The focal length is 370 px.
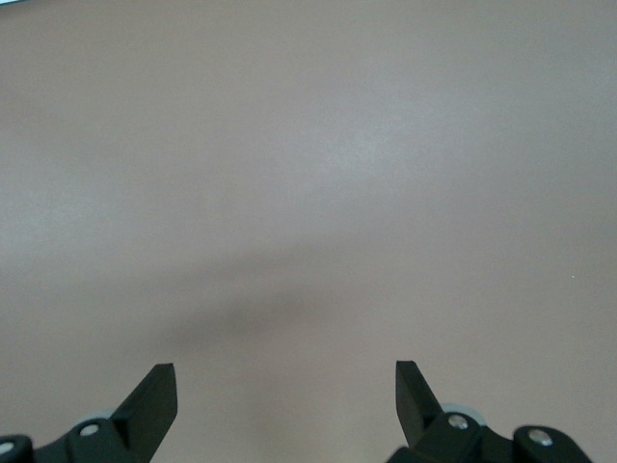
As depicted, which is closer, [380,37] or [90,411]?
[380,37]

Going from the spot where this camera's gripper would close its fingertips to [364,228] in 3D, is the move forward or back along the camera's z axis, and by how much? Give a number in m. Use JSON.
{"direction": "forward", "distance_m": 0.442}

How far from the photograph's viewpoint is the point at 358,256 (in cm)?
61.1

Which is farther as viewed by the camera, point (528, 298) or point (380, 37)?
point (528, 298)

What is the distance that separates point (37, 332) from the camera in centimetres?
63.8

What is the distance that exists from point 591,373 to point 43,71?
102.7cm

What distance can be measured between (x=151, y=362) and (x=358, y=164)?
0.484 meters

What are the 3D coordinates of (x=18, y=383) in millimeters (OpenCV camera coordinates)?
(-512, 263, 648)

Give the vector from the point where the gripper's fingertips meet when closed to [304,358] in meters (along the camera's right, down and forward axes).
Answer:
(0.000, 0.152, 0.467)

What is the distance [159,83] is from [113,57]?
0.276 feet

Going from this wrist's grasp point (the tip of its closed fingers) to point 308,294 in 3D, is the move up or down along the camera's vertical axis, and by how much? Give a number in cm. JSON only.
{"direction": "down", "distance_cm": 4.2}

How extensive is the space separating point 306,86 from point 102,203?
1.258 ft

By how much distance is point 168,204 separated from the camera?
0.611 metres

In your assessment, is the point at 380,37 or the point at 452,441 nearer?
the point at 452,441

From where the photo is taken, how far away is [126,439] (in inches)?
4.46

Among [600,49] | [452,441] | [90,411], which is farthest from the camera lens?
[90,411]

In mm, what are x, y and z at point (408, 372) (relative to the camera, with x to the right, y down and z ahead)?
(36, 51, 136)

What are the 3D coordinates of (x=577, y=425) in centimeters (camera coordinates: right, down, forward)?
(45.5, 32.9, 63.1)

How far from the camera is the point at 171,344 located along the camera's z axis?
63.5cm

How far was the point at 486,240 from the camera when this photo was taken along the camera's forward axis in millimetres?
602

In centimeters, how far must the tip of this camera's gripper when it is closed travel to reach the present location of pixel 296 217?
45.2

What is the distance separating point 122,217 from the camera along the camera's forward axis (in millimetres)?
615

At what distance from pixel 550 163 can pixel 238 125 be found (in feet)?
1.640

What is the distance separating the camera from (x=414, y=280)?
0.612 m

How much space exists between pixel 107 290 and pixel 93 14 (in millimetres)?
444

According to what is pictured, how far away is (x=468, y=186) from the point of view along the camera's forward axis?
59.4 cm

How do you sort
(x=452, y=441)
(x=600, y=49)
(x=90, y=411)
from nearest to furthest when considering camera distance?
(x=452, y=441) → (x=600, y=49) → (x=90, y=411)
